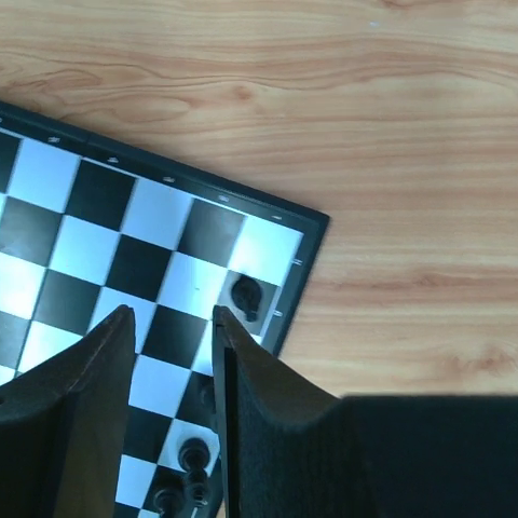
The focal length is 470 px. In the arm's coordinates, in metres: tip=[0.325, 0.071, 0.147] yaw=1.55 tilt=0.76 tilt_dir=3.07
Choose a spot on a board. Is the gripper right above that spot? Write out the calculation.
Board: at (66, 226)
Spot straight below the gripper: (172, 269)
Offset right in the picture ~ -0.059 m
Offset up in the picture ~ 0.024 m
Picture right, in the arm's axes = (cos(yaw), sin(yaw)) = (cos(1.55), sin(1.55)) = (0.021, 1.000)
Picture up, in the arm's axes = (-sin(yaw), cos(yaw)) = (-1.000, 0.021)
Move = offset right * picture right + offset up * picture up = -0.059 * (0.021, 1.000) + 0.024 * (-1.000, 0.021) = (-0.025, -0.058) m
Goal = tip + move = (0.325, 0.071) + (-0.025, -0.058) = (0.300, 0.013) m
Distance to move = sqrt((-0.025)**2 + (-0.058)**2) = 0.063 m
Lined up (within 0.02 m)? 0.063 >= 0.02, so no
